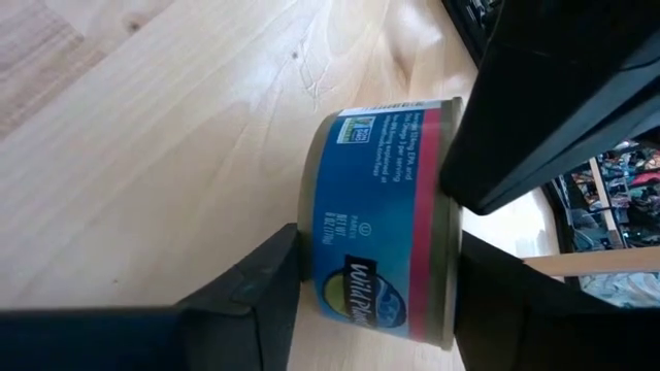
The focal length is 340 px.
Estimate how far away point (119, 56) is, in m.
0.10
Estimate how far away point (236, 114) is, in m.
0.13
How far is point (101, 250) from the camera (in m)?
0.09
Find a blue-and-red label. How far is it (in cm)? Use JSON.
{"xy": [376, 179], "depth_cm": 8.7}
